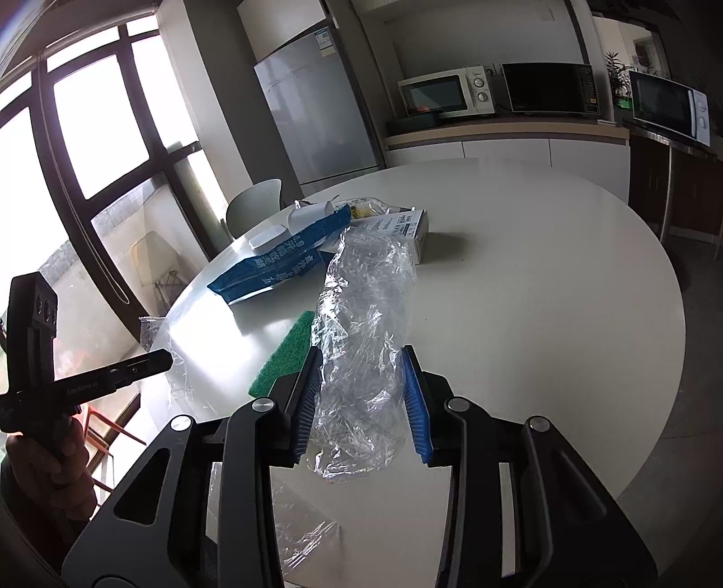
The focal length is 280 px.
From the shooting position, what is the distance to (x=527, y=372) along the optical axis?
0.15m

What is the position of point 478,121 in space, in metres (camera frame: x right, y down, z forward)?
(0.527, -0.733, 0.996)

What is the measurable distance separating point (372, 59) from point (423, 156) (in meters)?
0.61

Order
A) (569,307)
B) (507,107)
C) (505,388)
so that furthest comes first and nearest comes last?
(507,107)
(569,307)
(505,388)

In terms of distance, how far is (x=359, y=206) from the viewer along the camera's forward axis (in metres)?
0.40

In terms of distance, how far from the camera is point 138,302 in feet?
4.28

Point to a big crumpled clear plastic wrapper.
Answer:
[362, 326]

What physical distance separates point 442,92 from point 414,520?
144.9cm

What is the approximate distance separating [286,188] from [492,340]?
5.121 feet

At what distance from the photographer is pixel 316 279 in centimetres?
33.3

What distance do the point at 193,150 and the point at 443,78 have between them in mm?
1588

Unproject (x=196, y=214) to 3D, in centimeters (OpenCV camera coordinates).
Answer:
(-110.2, -49.2, 160.4)

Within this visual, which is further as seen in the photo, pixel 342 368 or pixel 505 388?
pixel 505 388

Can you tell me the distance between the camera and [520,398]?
0.14 meters

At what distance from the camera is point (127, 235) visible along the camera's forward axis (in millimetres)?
1224

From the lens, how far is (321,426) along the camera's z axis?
0.357 feet

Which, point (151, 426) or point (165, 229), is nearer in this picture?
point (151, 426)

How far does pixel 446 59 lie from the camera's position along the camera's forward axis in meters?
1.12
